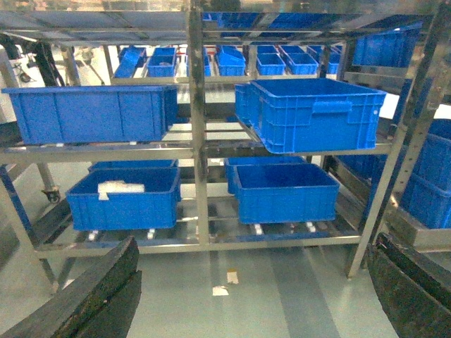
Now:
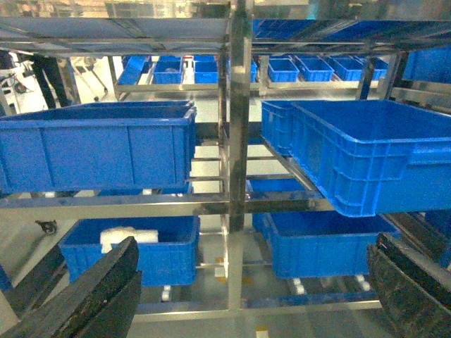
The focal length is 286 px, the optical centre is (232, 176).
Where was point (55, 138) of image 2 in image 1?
[63, 101]
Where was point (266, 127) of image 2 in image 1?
[237, 105]
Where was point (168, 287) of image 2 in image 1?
[153, 230]
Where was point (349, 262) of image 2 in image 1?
[300, 210]
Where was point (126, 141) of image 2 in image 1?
[116, 103]
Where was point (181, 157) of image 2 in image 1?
[158, 117]
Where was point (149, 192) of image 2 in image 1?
[134, 143]
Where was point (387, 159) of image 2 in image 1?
[298, 109]
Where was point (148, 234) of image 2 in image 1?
[136, 187]
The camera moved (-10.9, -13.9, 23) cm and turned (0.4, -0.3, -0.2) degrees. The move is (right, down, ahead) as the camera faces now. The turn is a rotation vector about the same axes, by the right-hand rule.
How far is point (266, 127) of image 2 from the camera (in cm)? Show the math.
Same point in image 1: (237, 105)
Lens distortion: small
Without the rotation = (237, 105) rotated by (-0.4, 0.3, 0.2) degrees = (239, 107)
Disparity in x = 239 - 266 = -27 px
Pixels from centre = 239 - 232 = 7 px
Depth = (focal length * move right - pixels from centre * move ahead) / disparity = (286 * (-10.9) - 7 * 23) / (-27) = (-3117.4 - 161) / (-27) = -3278.4 / (-27) = 121.4 cm
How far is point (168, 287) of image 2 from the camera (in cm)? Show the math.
Same point in image 1: (153, 230)
Lens distortion: small
Without the rotation = (153, 230) rotated by (-0.4, 0.3, 0.2) degrees = (154, 232)
Disparity in y = 232 - 287 = -55 px
Pixels from centre = 232 - 176 = 56 px
Depth = (focal length * move down - pixels from centre * move ahead) / disparity = (286 * (-13.9) - 56 * 23) / (-55) = (-3975.4 - 1288) / (-55) = -5263.4 / (-55) = 95.7 cm
